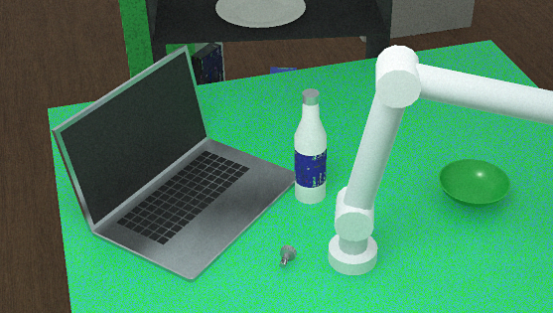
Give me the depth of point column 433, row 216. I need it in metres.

1.52 m

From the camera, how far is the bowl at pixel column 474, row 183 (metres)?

1.59 m

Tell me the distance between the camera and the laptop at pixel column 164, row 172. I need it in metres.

1.62 m

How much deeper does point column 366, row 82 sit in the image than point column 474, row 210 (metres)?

0.38 m

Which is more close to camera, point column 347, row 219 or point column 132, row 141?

point column 347, row 219

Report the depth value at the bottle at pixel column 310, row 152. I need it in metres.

1.48 m

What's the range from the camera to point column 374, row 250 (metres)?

1.40 m

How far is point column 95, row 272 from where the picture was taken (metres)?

1.42 m

